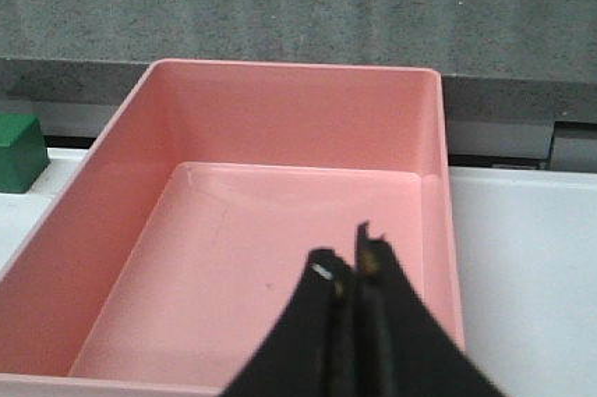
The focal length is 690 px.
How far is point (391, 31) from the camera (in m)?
0.66
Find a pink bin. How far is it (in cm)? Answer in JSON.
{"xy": [155, 273], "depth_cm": 49.7}
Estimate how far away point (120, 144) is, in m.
0.50
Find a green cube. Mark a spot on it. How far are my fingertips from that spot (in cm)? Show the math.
Where the fingertips would meet: at (356, 298), depth ≈ 11.7 cm
Green cube: at (3, 155), depth ≈ 56.7 cm
Ahead = object depth − fingertip depth = 56.7 − 11.7 = 45.0 cm
Right of the fingertips ≈ -27.8 cm
Down from the fingertips ≈ 0.5 cm
Straight-line distance = √(ahead² + right² + down²) = √(45.0² + (-27.8)² + 0.5²) = 52.9 cm
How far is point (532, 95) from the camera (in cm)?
58.0
